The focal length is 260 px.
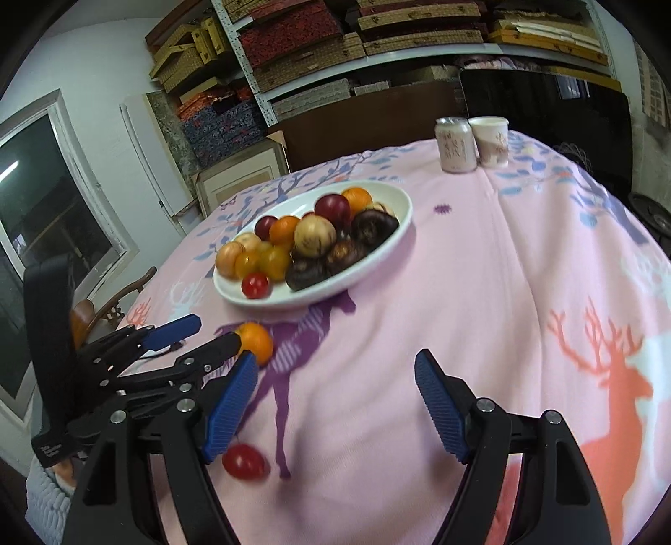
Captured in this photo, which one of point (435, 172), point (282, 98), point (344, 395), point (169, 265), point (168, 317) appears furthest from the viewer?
point (282, 98)

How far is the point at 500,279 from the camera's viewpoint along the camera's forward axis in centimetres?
19.5

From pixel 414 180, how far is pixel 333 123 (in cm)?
85.1

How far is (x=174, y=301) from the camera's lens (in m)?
0.354

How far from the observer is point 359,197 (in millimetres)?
308

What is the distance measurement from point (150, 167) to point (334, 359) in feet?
5.062

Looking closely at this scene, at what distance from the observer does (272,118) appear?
108.0 cm

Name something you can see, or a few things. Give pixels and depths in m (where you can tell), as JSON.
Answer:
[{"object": "drink can", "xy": [456, 144], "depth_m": 0.334}, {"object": "carved wooden chair", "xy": [109, 306]}, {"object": "paper cup", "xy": [492, 139], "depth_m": 0.313}]

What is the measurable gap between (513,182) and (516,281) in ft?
0.707

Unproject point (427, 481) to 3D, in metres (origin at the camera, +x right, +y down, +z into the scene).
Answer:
(0.051, 0.111, 0.110)

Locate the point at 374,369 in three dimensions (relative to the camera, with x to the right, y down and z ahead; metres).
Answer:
(0.027, 0.060, 0.180)

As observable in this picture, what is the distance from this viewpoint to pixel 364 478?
12.3cm

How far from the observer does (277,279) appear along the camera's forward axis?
0.274 meters

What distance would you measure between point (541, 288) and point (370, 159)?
46.5cm

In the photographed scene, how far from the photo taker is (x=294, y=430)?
16.2 cm

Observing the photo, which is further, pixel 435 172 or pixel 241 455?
pixel 435 172

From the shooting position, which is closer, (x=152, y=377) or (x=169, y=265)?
(x=152, y=377)

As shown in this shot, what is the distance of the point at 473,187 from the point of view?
0.324 m
